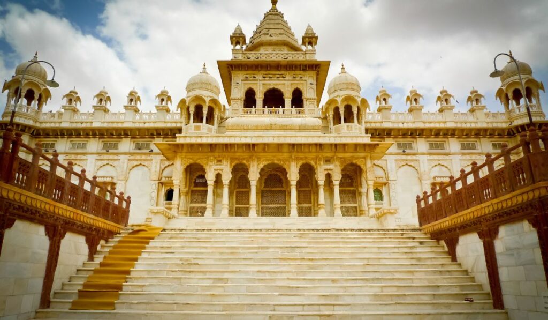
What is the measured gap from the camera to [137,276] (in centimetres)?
884

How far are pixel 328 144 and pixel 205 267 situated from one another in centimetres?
1034

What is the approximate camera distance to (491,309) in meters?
7.91

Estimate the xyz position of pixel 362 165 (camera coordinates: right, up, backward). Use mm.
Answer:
(4477, -298, -18109)

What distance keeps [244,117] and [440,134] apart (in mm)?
12593

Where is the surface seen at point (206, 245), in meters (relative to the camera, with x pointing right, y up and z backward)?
(-1.99, -2.53, -10.60)

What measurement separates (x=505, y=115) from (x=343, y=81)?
1135 centimetres

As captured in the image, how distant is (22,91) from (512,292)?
2683 centimetres

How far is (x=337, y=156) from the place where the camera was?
18.1m

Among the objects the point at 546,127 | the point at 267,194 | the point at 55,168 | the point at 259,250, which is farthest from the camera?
the point at 267,194

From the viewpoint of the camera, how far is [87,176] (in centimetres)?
2184

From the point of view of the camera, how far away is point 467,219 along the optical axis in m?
9.11

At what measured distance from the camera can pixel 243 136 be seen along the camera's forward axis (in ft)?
58.8

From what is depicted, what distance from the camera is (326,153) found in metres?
18.1

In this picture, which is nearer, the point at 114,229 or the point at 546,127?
the point at 546,127

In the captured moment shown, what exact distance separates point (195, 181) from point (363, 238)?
37.9 feet

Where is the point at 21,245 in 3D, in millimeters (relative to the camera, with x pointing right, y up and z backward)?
(-5211, -1754, -7383)

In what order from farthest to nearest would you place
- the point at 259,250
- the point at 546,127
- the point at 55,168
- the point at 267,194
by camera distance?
1. the point at 267,194
2. the point at 259,250
3. the point at 55,168
4. the point at 546,127

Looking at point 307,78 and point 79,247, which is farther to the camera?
point 307,78

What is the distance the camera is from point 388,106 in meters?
23.6

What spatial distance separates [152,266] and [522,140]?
30.0 feet

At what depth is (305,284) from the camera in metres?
8.42

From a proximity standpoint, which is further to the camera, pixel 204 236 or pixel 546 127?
pixel 204 236
